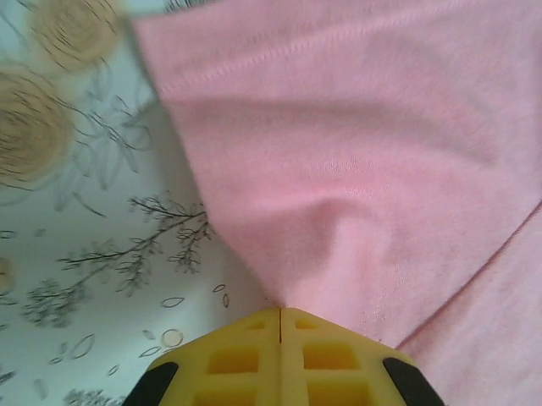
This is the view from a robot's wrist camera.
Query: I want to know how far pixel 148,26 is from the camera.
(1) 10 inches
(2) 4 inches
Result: 2
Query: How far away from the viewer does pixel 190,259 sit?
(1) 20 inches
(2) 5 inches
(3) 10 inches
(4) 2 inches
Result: 2
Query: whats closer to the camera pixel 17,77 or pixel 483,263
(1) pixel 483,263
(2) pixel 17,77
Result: 2
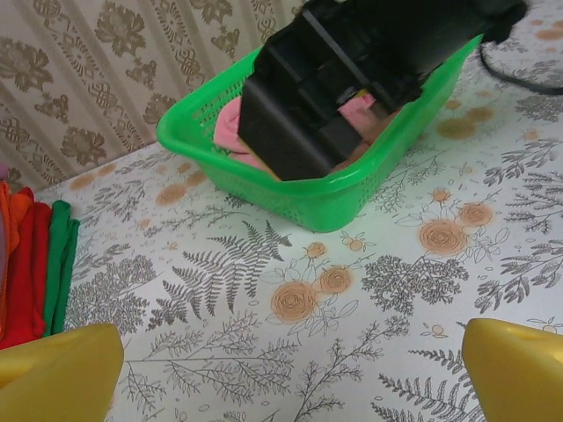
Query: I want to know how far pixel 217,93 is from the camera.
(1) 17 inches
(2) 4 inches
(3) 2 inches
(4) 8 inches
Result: 1
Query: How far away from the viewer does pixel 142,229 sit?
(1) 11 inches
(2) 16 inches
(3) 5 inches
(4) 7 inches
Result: 2
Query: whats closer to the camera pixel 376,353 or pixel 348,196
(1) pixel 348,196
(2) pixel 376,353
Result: 2
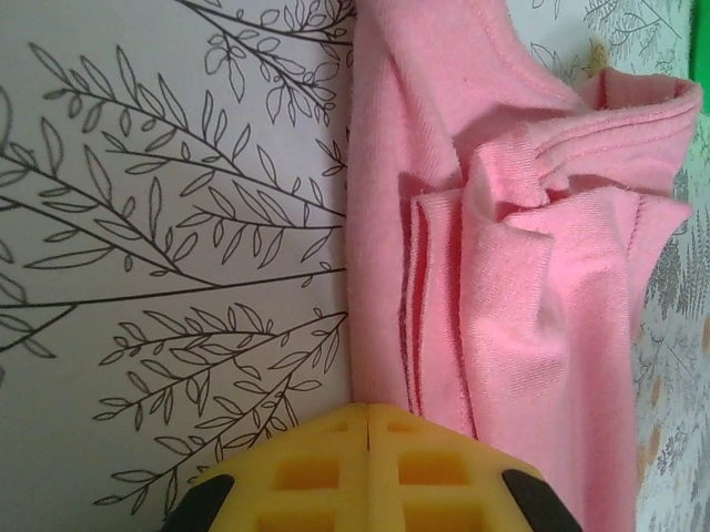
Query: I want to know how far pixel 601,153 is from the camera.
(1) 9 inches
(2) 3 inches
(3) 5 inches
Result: 3
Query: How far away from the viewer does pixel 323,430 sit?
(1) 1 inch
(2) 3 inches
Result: 2
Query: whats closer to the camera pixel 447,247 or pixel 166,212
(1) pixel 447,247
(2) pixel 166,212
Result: 2
